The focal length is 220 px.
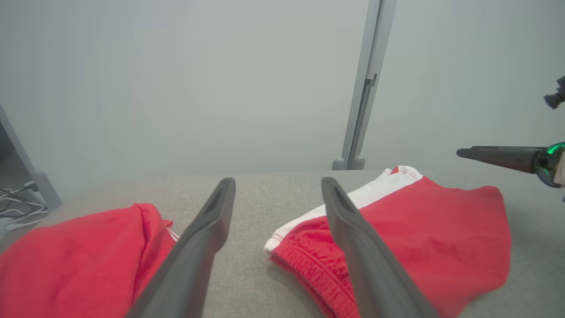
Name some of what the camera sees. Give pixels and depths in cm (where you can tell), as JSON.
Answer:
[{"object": "shorts", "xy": [441, 230]}, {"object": "grey post", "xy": [362, 88], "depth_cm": 64.7}, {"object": "crumpled garment", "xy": [80, 260], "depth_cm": 15.0}]

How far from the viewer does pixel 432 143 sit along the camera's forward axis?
2.529 ft

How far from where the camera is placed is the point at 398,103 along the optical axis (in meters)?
0.69

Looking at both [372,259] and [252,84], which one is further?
[252,84]

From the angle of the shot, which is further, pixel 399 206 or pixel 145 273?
pixel 399 206

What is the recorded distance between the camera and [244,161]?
27.55 inches

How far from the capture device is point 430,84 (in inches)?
26.19

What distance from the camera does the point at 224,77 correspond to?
57.3 cm

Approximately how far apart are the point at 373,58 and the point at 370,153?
311 millimetres

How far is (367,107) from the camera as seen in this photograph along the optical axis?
2.227ft

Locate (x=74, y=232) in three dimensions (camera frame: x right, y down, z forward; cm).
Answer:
(-18.0, 6.7, 17.8)

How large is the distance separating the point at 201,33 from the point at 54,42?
0.35 m

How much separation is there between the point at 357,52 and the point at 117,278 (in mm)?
661

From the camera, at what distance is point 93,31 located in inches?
18.89

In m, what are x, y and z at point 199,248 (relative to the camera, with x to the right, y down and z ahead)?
(-0.026, 0.030, 0.068)

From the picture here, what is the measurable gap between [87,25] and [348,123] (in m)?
0.72

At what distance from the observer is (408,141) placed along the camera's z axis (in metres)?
0.76
